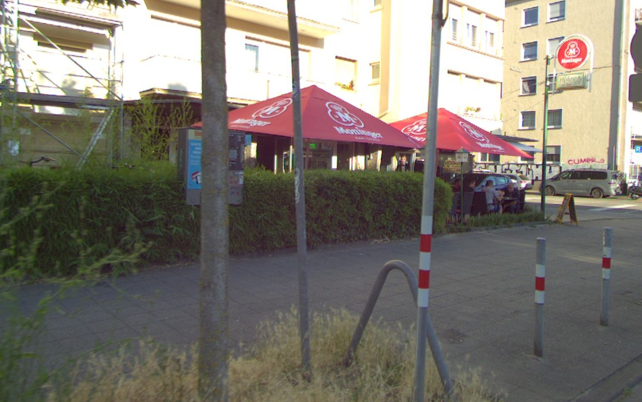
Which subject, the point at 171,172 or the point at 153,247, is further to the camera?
the point at 171,172

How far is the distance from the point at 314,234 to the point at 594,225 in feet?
29.8

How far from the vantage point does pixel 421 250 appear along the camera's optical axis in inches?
349

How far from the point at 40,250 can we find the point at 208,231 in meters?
2.13

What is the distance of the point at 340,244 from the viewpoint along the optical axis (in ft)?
29.3

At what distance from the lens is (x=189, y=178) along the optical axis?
22.6ft

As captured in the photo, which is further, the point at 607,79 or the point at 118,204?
the point at 607,79

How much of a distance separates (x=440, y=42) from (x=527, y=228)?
1069cm

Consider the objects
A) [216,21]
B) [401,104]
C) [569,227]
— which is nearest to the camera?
[216,21]

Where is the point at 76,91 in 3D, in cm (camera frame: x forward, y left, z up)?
(1308, 643, 277)

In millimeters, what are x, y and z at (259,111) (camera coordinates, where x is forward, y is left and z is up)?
(10952, 1326, 1872)

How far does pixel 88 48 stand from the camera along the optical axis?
42.8ft

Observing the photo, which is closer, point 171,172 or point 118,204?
point 118,204

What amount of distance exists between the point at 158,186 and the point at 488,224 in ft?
26.9

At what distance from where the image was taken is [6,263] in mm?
5596

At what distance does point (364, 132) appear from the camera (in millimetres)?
10315

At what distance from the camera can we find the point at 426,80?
19.6 meters

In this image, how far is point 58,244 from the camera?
5858 mm

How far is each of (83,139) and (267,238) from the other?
775 cm

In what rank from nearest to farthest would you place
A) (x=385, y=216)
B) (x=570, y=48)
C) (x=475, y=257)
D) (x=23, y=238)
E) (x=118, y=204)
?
1. (x=23, y=238)
2. (x=118, y=204)
3. (x=475, y=257)
4. (x=385, y=216)
5. (x=570, y=48)

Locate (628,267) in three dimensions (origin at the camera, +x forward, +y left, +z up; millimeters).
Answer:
(8120, -4736, -972)

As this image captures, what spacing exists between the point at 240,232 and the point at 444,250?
3639 millimetres

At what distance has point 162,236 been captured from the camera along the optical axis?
6.65 meters
